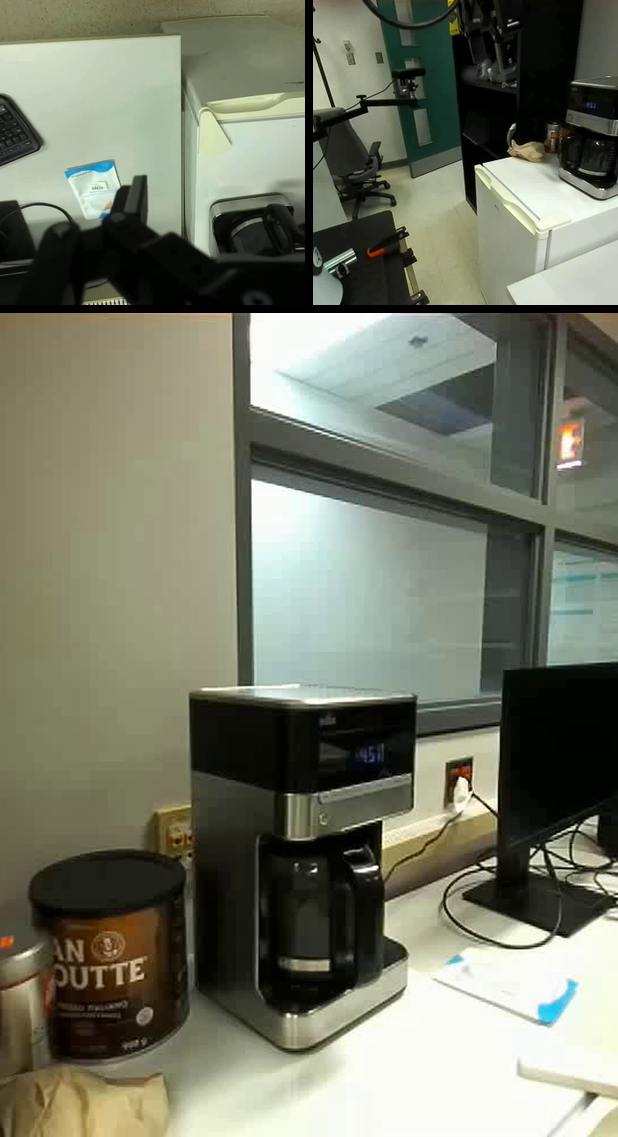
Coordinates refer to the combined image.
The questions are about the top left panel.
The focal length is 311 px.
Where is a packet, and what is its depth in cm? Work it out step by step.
Pixel: (95, 190)
Edges: (75, 196), (120, 183)
Span in the image = √((120 − 75)² + (196 − 183)²) = 47 px
Physical span ≈ 13.9 cm
Depth = focal length × physical span ÷ span in the image = 311 × 13.9 ÷ 47 = 92.0 cm
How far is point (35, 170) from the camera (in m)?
0.849
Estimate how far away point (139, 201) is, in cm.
13.1
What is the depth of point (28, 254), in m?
1.027
